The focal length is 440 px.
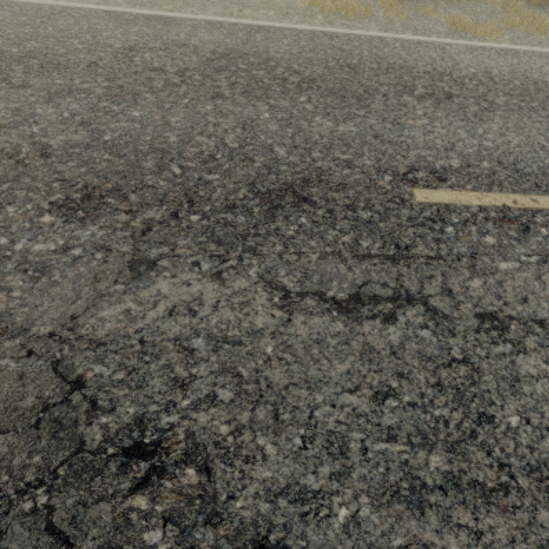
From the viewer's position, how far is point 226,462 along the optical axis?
7.29ft

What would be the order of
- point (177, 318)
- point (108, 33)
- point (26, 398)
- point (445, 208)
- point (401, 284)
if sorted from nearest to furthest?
point (26, 398) < point (177, 318) < point (401, 284) < point (445, 208) < point (108, 33)

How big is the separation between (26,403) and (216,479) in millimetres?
1111

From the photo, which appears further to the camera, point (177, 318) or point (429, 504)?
point (177, 318)

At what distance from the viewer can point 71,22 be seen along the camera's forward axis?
5.74 metres

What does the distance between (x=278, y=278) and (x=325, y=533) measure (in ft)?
5.37

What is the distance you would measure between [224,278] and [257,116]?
2100 millimetres

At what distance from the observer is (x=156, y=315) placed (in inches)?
110

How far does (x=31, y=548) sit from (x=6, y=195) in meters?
2.51

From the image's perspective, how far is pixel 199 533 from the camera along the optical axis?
1995 mm

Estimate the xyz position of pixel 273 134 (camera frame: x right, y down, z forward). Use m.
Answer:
(0.00, -1.25, 4.29)

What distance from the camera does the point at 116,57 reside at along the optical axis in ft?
16.9

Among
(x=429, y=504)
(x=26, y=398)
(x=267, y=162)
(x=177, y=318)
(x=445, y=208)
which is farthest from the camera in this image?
(x=267, y=162)

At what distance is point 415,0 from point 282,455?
816 cm

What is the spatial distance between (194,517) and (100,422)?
2.38ft

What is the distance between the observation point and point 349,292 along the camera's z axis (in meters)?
3.03

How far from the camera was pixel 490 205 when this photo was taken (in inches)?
149

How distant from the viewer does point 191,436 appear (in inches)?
90.8

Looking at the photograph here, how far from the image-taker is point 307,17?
699 cm

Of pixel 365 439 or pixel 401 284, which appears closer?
pixel 365 439

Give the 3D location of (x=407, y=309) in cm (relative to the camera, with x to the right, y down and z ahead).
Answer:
(91, 25, 296)

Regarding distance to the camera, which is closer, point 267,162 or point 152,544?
point 152,544

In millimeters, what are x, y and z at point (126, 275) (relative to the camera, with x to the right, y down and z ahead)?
(-970, 30, 3012)
